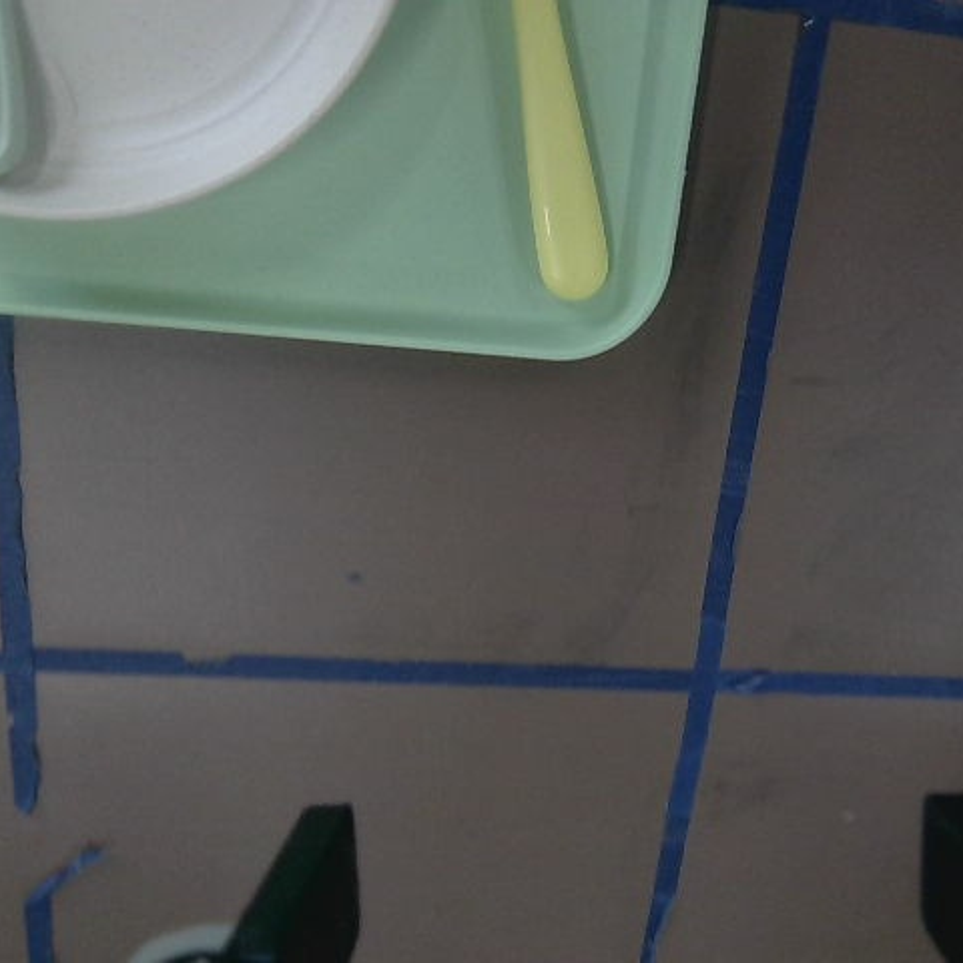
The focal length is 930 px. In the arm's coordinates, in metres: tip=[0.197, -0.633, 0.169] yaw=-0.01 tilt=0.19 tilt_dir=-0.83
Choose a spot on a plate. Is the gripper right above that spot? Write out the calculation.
Plate: at (161, 99)
Where the gripper would land: (534, 532)
Error right in the image ~ -0.104 m
Error up in the image ~ 0.140 m
Image right, in the arm's axes = (cos(yaw), sin(yaw)) = (cos(-0.01), sin(-0.01)) = (1.000, -0.010)
Image up, in the arm's axes = (-sin(yaw), cos(yaw)) = (0.010, 1.000)
Move = error right * image right + error up * image up = -0.104 * (1.000, -0.010) + 0.140 * (0.010, 1.000) = (-0.103, 0.141) m
Goal = tip + move = (0.197, -0.633) + (-0.103, 0.141) = (0.094, -0.492) m
Distance to move = sqrt((-0.103)**2 + 0.141**2) = 0.175 m
Lined up (within 0.02 m)? 0.175 >= 0.02, so no
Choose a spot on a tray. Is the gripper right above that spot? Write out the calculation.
Tray: at (388, 231)
Where the gripper would land: (534, 532)
Error right in the image ~ -0.043 m
Error up in the image ~ 0.103 m
Image right, in the arm's axes = (cos(yaw), sin(yaw)) = (cos(-0.01), sin(-0.01)) = (1.000, -0.010)
Image up, in the arm's axes = (-sin(yaw), cos(yaw)) = (0.010, 1.000)
Move = error right * image right + error up * image up = -0.043 * (1.000, -0.010) + 0.103 * (0.010, 1.000) = (-0.042, 0.103) m
Goal = tip + move = (0.197, -0.633) + (-0.042, 0.103) = (0.155, -0.530) m
Distance to move = sqrt((-0.042)**2 + 0.103**2) = 0.111 m
Lined up (within 0.02 m)? 0.111 >= 0.02, so no
